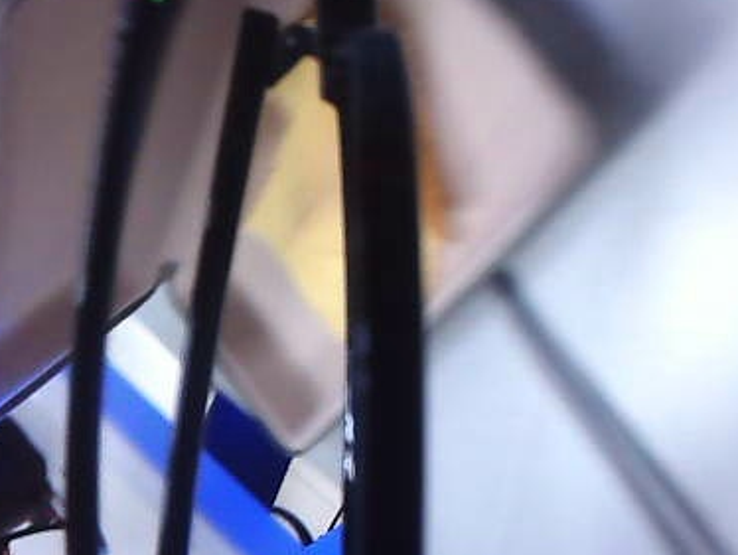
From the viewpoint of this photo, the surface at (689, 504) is 0.180 m away.
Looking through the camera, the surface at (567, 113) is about 0.141 m away.
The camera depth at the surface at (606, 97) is 0.153 m.
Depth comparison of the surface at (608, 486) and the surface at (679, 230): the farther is the surface at (608, 486).
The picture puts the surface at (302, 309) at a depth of 0.242 m.
